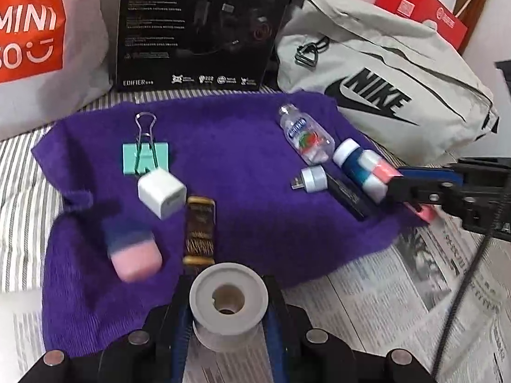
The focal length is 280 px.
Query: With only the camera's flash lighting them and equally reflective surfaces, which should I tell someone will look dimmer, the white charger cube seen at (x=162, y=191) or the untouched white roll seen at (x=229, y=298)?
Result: the white charger cube
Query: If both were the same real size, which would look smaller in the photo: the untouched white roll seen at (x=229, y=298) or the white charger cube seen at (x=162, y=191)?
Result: the white charger cube
